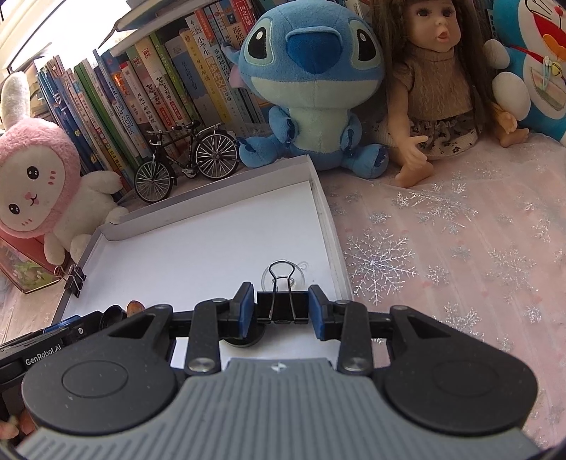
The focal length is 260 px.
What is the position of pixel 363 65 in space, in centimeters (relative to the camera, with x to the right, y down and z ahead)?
(7.6, -14.4, 19.9)

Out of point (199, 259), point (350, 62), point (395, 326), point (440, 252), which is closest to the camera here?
point (395, 326)

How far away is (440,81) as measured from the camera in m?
0.210

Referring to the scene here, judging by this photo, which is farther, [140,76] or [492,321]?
[140,76]

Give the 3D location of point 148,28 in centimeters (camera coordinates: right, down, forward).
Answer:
(-17.7, -26.5, 24.9)

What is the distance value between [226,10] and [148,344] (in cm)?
37.2

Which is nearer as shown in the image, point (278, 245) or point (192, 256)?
point (278, 245)

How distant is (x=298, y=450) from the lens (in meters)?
0.032

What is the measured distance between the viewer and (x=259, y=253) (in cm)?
22.5

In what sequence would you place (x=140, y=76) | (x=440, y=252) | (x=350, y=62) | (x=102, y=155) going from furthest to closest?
(x=102, y=155) > (x=140, y=76) > (x=350, y=62) > (x=440, y=252)

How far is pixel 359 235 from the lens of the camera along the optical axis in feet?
0.687

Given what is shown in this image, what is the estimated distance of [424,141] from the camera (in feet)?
0.652

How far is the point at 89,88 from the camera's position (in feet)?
0.932

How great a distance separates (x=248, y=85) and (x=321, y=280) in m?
0.204

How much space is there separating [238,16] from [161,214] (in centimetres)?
27.2

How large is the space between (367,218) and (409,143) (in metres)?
0.080

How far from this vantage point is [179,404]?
0.042m

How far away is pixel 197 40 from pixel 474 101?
363 mm

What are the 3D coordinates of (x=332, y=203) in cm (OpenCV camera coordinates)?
(5.0, -2.0, 24.7)

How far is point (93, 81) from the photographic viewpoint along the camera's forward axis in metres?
0.280

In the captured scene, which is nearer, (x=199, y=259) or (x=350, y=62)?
(x=350, y=62)

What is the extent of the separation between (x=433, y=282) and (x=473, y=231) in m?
0.061

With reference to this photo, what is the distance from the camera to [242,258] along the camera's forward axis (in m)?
0.228
